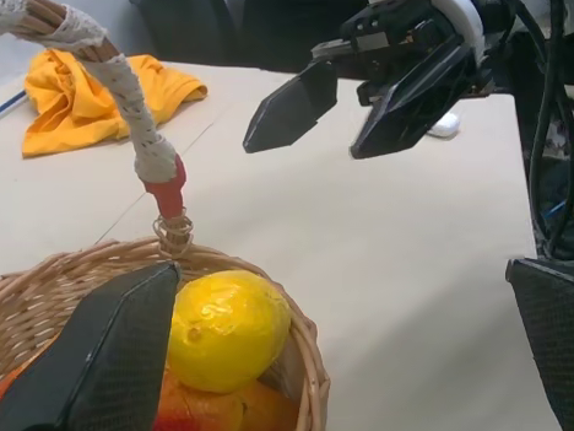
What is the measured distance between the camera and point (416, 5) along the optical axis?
0.222 metres

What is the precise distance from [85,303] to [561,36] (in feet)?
0.874

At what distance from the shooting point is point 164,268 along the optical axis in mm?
97

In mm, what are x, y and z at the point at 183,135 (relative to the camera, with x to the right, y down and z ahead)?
(-136, -105, 640)

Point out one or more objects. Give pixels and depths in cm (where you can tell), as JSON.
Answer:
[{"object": "lemon", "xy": [226, 329], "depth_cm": 21.2}, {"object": "basket", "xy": [302, 375]}]

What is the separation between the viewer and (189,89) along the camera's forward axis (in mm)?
684

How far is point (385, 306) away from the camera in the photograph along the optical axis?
0.386 metres

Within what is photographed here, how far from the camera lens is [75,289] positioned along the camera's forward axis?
0.968ft

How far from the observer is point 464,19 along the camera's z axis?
21.7 centimetres

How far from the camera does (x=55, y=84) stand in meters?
0.688

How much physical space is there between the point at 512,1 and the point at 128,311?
24.8cm

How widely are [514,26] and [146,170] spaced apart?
0.207 m

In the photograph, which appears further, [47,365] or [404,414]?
[404,414]

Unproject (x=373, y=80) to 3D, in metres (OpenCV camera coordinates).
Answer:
(0.045, -0.070, 0.251)

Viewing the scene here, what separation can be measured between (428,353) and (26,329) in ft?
0.882

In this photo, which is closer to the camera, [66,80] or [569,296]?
[569,296]

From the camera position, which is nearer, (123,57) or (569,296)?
(569,296)

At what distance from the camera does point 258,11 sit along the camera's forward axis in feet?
3.333
